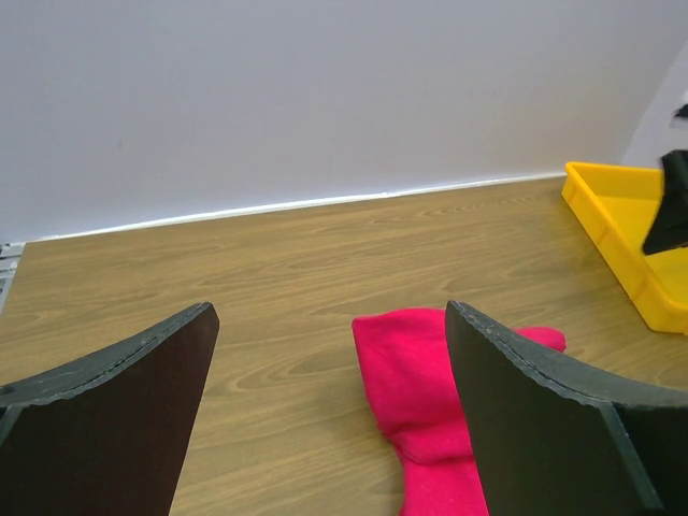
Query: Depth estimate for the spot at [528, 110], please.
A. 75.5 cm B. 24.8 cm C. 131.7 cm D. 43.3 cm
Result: A
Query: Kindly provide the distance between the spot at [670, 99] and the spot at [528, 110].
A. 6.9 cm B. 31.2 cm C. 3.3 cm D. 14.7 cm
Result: B
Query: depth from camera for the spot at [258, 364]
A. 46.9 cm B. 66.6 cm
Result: A
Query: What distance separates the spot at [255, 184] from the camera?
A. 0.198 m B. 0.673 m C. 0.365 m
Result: B
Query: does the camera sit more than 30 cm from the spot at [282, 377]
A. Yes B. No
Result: A
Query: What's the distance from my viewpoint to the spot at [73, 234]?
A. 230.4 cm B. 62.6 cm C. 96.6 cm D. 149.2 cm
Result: B
